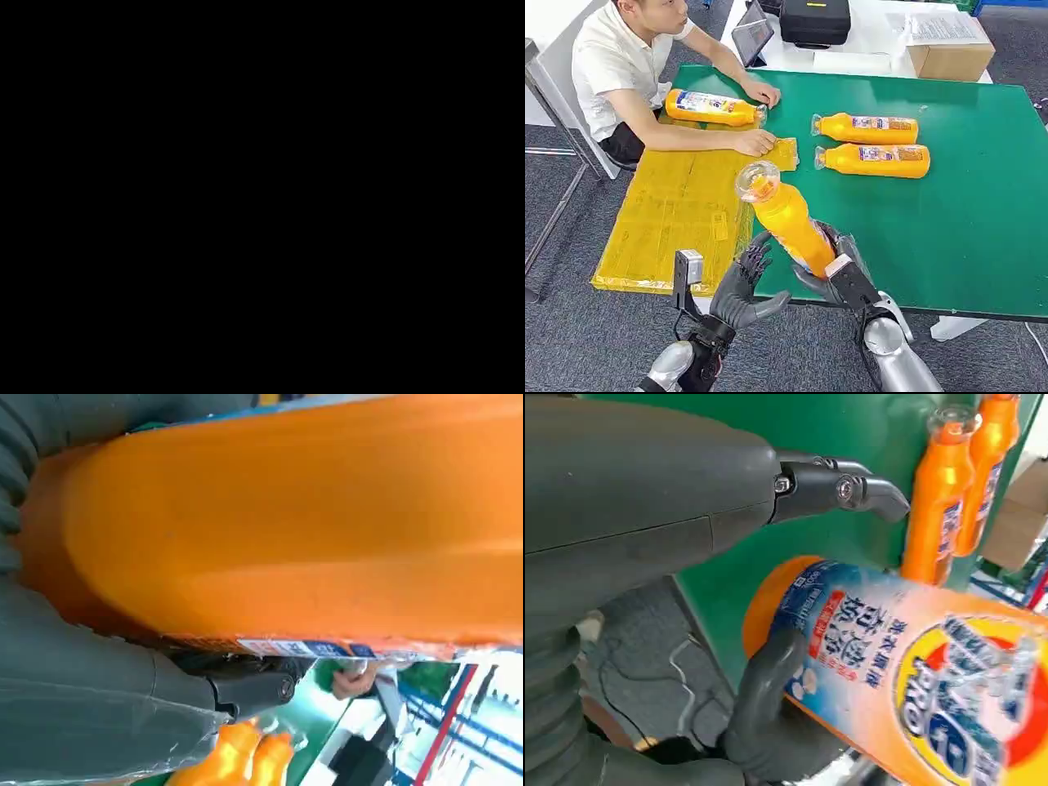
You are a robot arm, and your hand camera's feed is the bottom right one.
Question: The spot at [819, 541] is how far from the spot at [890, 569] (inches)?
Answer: 8.5

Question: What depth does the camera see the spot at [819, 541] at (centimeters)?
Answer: 39.9

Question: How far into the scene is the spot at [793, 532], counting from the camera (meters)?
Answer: 0.364

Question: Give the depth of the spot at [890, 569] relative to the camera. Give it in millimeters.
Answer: 568

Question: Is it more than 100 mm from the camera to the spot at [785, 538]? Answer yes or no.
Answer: yes

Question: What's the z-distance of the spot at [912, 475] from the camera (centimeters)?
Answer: 47.2

